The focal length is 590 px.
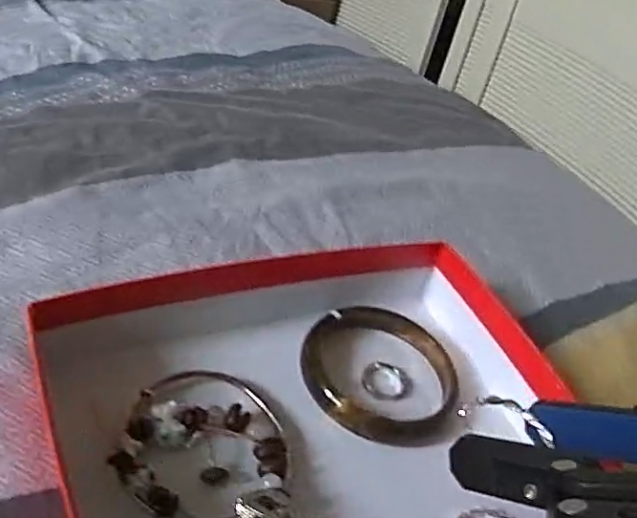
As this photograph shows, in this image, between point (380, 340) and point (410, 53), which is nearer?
point (380, 340)

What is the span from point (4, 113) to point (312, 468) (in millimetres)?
373

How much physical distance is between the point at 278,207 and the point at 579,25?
3.629 feet

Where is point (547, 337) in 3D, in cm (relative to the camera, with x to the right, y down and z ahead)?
(13.3, 4.0, 32.0)

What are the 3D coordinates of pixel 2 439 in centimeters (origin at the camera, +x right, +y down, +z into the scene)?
(-12.1, 6.3, 19.2)

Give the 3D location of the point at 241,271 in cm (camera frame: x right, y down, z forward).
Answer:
(-3.3, 0.5, 25.2)

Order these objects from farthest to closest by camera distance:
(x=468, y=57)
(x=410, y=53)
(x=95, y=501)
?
(x=410, y=53), (x=468, y=57), (x=95, y=501)

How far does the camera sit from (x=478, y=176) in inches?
18.52

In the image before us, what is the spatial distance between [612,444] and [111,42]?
615 mm

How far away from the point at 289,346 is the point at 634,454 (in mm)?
155

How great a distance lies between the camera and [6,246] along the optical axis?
0.278 m

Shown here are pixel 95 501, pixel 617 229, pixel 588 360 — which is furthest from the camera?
pixel 617 229

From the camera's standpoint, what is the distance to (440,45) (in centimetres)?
148.5

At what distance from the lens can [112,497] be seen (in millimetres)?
186

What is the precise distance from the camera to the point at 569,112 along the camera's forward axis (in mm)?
1203

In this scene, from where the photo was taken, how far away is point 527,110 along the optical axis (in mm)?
1299

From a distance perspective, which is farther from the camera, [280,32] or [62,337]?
[280,32]

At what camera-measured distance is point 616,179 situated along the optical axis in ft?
3.726

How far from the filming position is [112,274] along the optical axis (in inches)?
10.89

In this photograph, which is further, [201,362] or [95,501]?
[201,362]

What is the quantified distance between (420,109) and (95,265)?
1.297 ft

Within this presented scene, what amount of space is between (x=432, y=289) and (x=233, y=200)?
0.415ft

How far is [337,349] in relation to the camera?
10.69 inches
